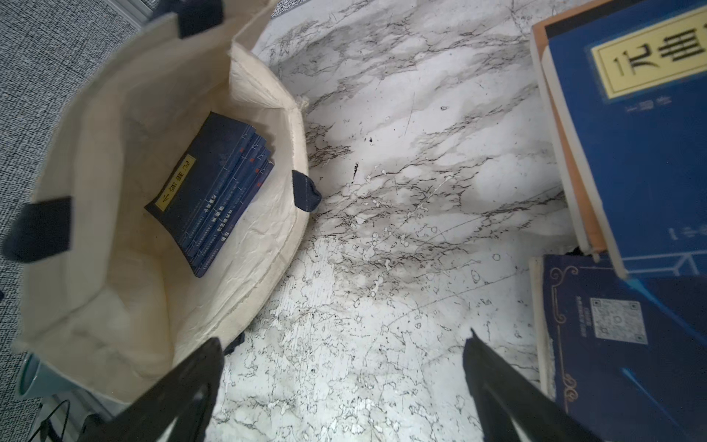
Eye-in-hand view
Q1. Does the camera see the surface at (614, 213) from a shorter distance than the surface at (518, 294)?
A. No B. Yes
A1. B.

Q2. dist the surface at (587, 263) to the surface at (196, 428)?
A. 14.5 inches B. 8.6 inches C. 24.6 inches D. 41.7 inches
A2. B.

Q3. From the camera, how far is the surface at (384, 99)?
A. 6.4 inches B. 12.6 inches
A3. B.

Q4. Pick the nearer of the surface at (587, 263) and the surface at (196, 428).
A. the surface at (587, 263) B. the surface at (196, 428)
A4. B.

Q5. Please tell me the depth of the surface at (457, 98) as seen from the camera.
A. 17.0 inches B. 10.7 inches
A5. B.

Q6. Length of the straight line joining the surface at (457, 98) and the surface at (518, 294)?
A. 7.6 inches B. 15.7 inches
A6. A.

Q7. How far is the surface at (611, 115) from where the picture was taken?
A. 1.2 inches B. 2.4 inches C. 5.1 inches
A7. C.

